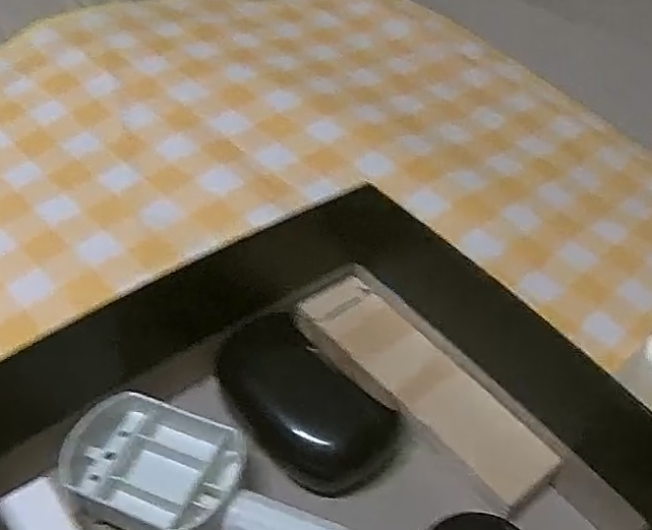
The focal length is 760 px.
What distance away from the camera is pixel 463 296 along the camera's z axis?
29.7cm

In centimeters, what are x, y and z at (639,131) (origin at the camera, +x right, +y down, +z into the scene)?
(23.0, -10.5, 52.8)

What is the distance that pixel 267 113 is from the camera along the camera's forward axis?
0.460m

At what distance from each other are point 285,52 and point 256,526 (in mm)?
365

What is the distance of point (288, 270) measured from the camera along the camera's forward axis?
31.7cm

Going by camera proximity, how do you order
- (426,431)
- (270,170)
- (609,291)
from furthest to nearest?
(270,170) → (609,291) → (426,431)

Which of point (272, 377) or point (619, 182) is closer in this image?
point (272, 377)

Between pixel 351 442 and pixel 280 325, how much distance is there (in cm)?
6.0

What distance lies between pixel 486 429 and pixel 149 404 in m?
0.132

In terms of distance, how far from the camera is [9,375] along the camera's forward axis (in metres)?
0.238

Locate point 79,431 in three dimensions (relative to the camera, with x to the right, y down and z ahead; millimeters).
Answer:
(-91, 60, 266)

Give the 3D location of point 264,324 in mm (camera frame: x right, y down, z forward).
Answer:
(-25, 24, 306)

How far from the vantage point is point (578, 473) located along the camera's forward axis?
0.914ft

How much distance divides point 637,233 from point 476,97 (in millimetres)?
158

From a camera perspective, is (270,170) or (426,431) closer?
(426,431)

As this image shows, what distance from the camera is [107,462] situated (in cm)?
26.8

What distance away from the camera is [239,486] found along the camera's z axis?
0.259m

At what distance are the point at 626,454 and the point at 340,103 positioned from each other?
300mm

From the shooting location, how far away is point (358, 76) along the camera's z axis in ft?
1.703

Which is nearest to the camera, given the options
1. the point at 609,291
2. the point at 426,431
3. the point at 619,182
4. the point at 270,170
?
the point at 426,431

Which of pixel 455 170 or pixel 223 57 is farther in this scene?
pixel 223 57

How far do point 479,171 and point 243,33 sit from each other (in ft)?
0.681

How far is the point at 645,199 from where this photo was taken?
460 mm
